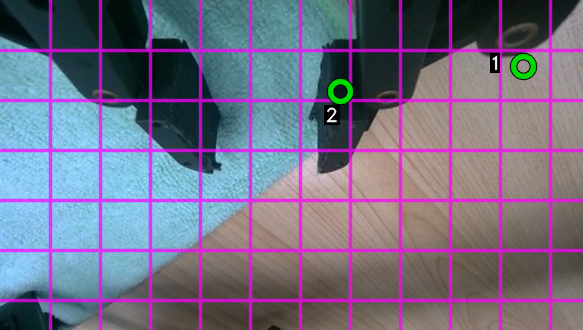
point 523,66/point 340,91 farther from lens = point 523,66
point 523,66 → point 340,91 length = 78 mm
